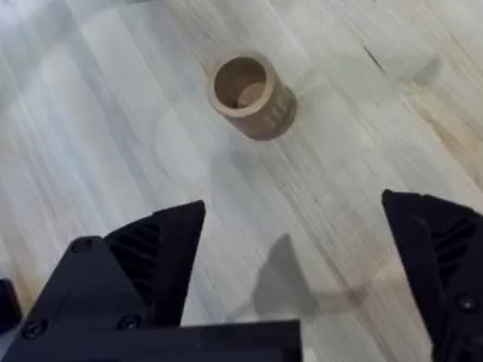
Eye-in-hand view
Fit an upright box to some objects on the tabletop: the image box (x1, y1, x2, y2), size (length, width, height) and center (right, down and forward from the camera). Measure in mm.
- brown wooden cup: [207, 52, 296, 141], [63, 55, 59], [12, -69, 332] mm

